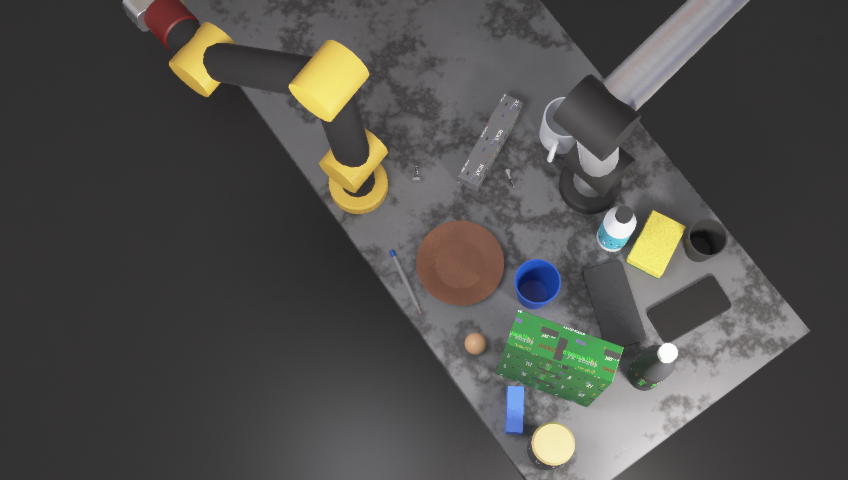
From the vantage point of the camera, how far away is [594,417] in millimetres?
2108

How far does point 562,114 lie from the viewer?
170.4 cm

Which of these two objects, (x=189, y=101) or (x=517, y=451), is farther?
(x=189, y=101)

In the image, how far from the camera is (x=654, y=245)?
85.00 inches

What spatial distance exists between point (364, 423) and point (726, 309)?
45.35 inches

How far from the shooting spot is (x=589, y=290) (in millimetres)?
2163

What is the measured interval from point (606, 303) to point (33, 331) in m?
1.641

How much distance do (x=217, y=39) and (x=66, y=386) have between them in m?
1.441

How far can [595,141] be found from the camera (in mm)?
1691

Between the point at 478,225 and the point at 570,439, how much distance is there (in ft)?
1.457

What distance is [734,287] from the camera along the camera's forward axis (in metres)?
2.172

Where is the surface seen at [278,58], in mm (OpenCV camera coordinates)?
(-226, -282, 1807)

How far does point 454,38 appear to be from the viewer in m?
2.311

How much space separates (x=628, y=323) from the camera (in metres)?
2.146

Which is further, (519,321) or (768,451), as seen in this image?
(768,451)

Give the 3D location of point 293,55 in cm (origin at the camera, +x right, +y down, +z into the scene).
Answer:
(-20.2, -28.5, 180.1)

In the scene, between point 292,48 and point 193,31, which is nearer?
point 193,31

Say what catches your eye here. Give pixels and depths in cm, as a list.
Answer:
- can (550, 446): 198.6 cm
- box (490, 142): 221.3 cm
